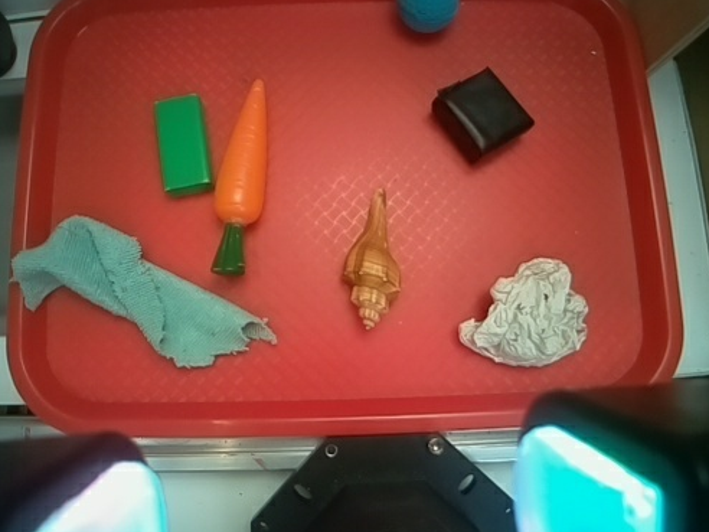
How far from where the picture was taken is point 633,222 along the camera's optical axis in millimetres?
307

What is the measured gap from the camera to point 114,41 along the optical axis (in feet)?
1.009

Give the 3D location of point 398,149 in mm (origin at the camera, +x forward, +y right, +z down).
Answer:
(306, 28, -75)

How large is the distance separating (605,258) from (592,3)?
177mm

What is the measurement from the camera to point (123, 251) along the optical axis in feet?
0.910

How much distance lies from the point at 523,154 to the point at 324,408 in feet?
0.669

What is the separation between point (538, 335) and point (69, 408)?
27.7 centimetres

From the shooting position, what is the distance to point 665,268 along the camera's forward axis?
0.960 feet

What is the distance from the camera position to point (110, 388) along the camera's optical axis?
0.920ft

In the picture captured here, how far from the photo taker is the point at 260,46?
31.1 centimetres

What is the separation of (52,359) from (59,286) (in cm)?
4.6

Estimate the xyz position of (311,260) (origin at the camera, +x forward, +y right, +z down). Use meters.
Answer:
(0.294, -0.026, -0.004)

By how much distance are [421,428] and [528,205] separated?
15.5cm

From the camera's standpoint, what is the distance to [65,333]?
11.14 inches

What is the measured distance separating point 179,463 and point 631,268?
30.8 centimetres

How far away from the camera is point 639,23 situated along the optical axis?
1.034 ft

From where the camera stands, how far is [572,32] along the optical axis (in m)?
0.323

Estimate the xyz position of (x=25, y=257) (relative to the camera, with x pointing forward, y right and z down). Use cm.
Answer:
(27.1, -19.6, -0.5)
